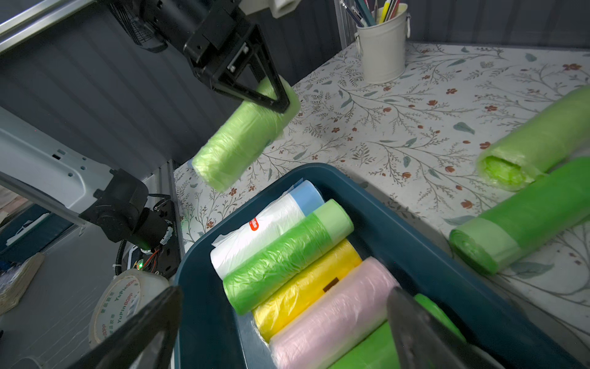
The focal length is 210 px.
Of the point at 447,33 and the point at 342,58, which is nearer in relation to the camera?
the point at 447,33

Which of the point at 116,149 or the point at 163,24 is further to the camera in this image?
the point at 116,149

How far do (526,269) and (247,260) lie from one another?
27.5 cm

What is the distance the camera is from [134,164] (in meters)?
0.630

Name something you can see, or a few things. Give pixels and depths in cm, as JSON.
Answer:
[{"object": "pen cup", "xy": [383, 50], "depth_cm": 42.7}, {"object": "tape roll", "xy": [118, 300], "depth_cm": 32.2}]

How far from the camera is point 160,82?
1.850 ft

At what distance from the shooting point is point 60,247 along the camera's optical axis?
0.568 metres

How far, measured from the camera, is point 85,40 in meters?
0.463

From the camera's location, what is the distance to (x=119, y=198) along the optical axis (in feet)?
1.113

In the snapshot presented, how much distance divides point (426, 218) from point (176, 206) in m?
0.495

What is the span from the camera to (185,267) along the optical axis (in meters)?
0.270

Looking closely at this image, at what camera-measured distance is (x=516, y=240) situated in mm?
184

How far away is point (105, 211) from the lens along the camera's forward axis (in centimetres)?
32.4

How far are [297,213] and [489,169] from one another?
23.9 centimetres

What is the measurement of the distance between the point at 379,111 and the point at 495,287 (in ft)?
1.043

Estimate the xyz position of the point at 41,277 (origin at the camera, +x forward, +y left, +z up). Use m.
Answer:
(0.513, 0.608, -0.225)

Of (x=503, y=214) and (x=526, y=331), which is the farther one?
(x=503, y=214)

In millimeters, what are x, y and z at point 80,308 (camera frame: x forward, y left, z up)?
(391, 389, -225)
